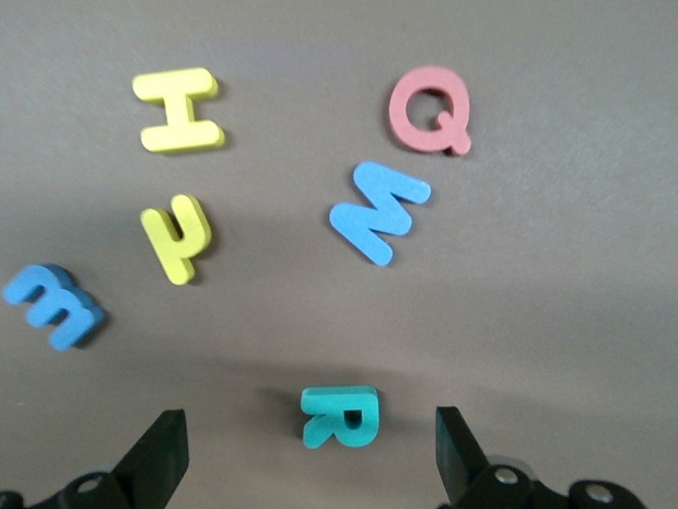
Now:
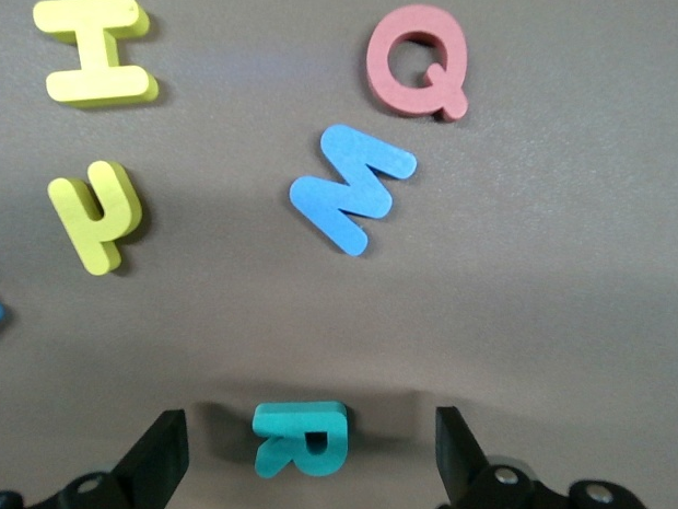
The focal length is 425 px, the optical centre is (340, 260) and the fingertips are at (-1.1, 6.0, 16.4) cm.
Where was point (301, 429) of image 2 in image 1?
[340, 408]
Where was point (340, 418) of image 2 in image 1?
[372, 399]
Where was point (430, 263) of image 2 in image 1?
[444, 270]
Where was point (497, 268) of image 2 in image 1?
[499, 274]
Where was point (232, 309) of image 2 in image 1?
[283, 310]
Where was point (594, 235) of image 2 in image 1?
[580, 245]
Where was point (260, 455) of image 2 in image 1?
[307, 430]
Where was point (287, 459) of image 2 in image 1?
[329, 432]
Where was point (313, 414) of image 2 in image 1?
[350, 396]
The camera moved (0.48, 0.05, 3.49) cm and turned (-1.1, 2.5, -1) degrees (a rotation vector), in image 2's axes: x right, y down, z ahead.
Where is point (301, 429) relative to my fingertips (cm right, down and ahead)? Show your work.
Same point in image 1: (340, 408)
Lens distortion: small
Corrected for the turn = (340, 408) rotated by (1.1, -2.5, 1) degrees = (319, 399)
Shift in y = 399 - 429 = -30 px
Pixels from centre = 399 - 260 = 139 px
Depth = (focal length · move down - pixels from centre · move ahead) / shift = (425 · 0.05 - 139 · 3.49) / (-30) = (21.25 - 485.11) / (-30) = -463.86 / (-30) = 15.5 cm
Right of the camera = (x - centre x) · depth / focal length = (301 - 340) · 15.5 / 425 = -1.4 cm
Down from the camera = (y - centre y) · depth / focal length = (429 - 260) · 15.5 / 425 = 6.2 cm
From the fingertips = (right, down, depth) - fingertips = (-1.4, 6.2, 15.5) - (-1.1, 6.0, 16.4) = (-0.3, 0.2, -0.9) cm
Would the fingertips close on that exact spot? yes
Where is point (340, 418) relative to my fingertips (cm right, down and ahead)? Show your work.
Same point in image 1: (372, 399)
Lens distortion: small
Corrected for the turn = (372, 399) rotated by (1.1, -2.5, 1) degrees = (351, 390)
Shift in y = 390 - 418 = -28 px
Pixels from centre = 390 - 260 = 130 px
Depth = (focal length · move down - pixels from centre · move ahead) / shift = (425 · 0.05 - 130 · 3.49) / (-28) = (21.25 - 453.7) / (-28) = -432.45 / (-28) = 15.4 cm
Right of the camera = (x - centre x) · depth / focal length = (340 - 340) · 15.4 / 425 = 0.0 cm
Down from the camera = (y - centre y) · depth / focal length = (418 - 260) · 15.4 / 425 = 5.7 cm
From the fingertips = (right, down, depth) - fingertips = (0.0, 5.7, 15.4) - (-1.1, 6.0, 16.4) = (1.1, -0.3, -1.0) cm
Would the fingertips close on that exact spot? yes
